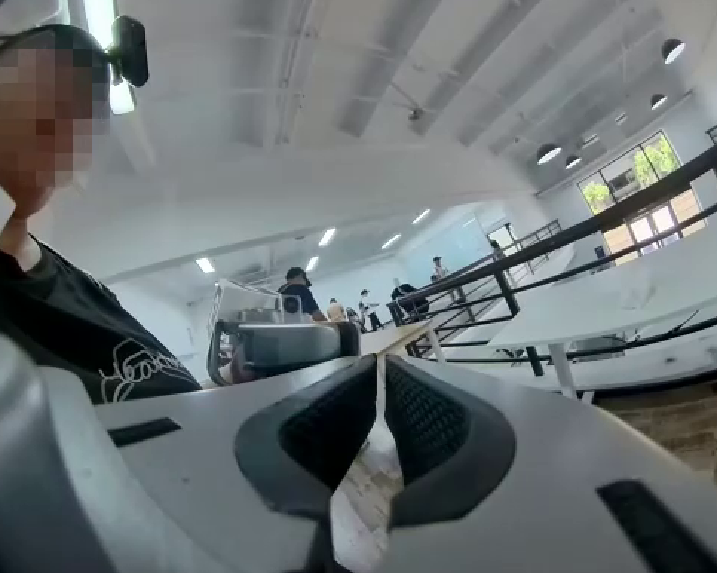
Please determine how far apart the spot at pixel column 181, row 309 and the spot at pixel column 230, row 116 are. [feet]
23.7 ft.
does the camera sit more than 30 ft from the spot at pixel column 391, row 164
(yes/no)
No.
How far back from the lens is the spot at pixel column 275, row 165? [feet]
10.1 ft.
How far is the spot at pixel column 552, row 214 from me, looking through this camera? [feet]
20.6 ft.
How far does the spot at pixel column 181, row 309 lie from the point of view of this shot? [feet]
23.1 ft.
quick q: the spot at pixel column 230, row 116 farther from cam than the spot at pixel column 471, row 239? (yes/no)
No.
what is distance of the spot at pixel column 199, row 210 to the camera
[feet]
8.8 ft.
